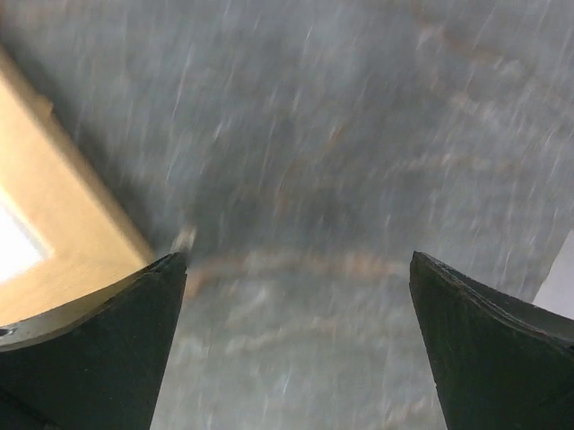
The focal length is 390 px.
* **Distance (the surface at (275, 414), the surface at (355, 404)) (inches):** 1.6
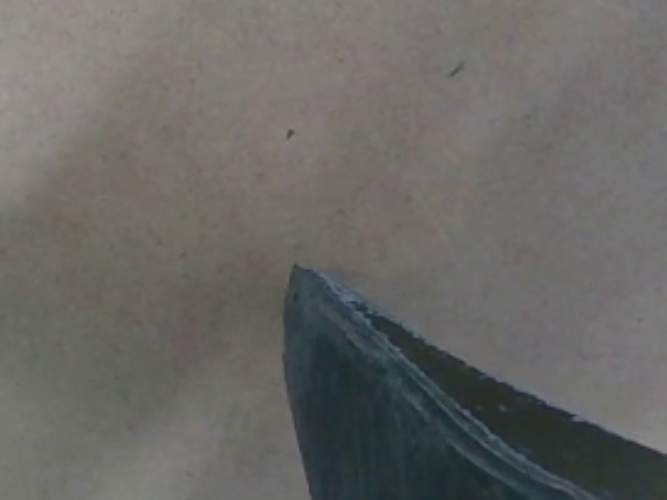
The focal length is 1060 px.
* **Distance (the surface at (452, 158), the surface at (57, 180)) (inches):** 2.4
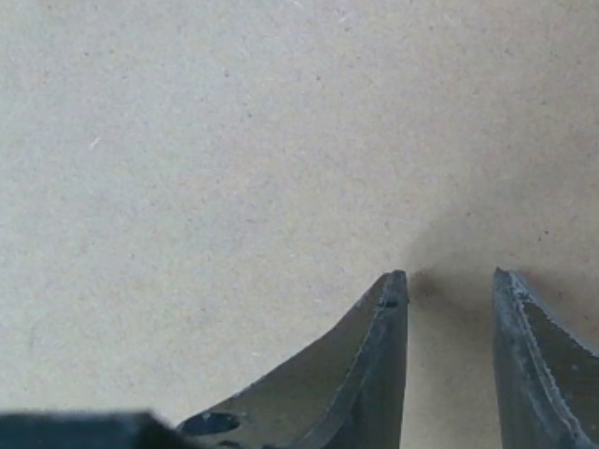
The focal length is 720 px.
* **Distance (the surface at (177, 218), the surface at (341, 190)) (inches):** 1.6
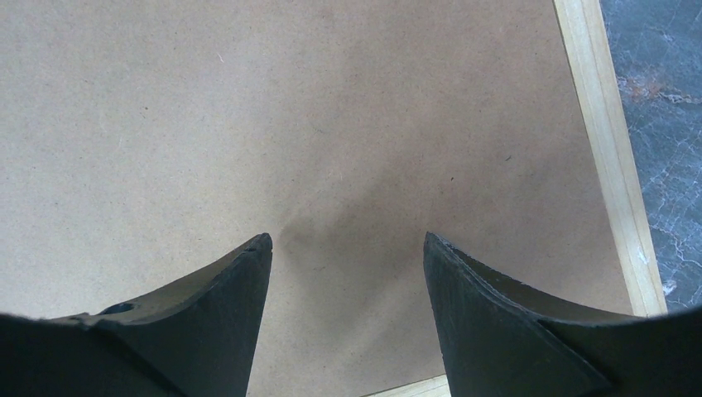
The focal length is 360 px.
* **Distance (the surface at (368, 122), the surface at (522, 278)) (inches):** 4.1
